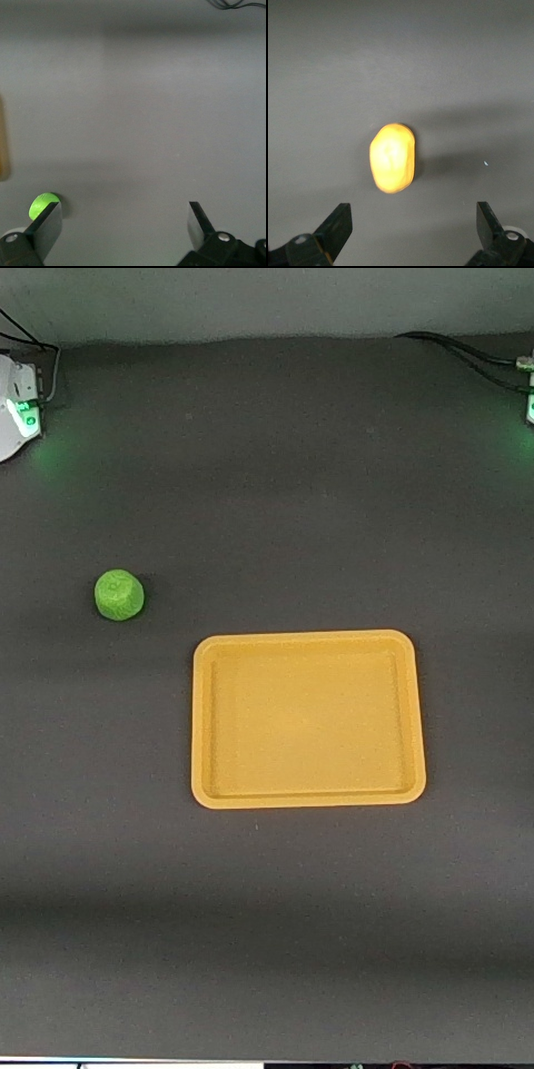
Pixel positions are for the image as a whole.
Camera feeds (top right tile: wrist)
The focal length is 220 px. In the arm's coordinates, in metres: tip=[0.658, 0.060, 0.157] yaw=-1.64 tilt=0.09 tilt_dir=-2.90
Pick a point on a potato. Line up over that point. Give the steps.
Potato: pixel (393, 158)
Going straight down, the gripper lands at: (418, 158)
Error right in the picture: about -0.029 m
Error up in the picture: about 0.015 m
Picture right, in the arm's axes = (cos(yaw), sin(yaw)) = (cos(-1.64), sin(-1.64)) = (-0.069, -0.998)
Picture up, in the arm's axes = (-sin(yaw), cos(yaw)) = (0.998, -0.069)
Move = error right * picture right + error up * picture up = -0.029 * (-0.069, -0.998) + 0.015 * (0.998, -0.069) = (0.017, 0.028) m
Target = tip + move = (0.658, 0.060) + (0.017, 0.028) = (0.675, 0.088) m
Distance to move = sqrt(0.017^2 + 0.028^2) = 0.033 m
Lined up before moving (within 0.02 m)? 0.033 >= 0.02, so no
